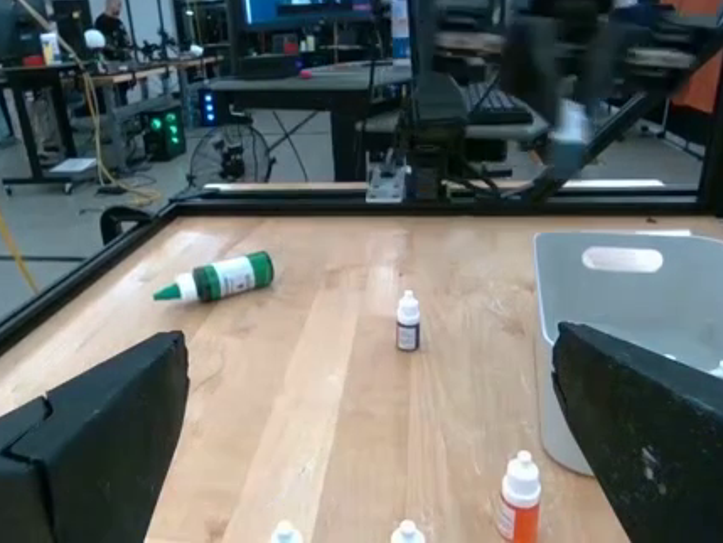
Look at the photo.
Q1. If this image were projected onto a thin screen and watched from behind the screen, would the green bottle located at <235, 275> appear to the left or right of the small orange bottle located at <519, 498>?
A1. right

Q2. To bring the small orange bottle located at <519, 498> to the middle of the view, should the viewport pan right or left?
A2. right

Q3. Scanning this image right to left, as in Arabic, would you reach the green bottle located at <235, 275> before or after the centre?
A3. after

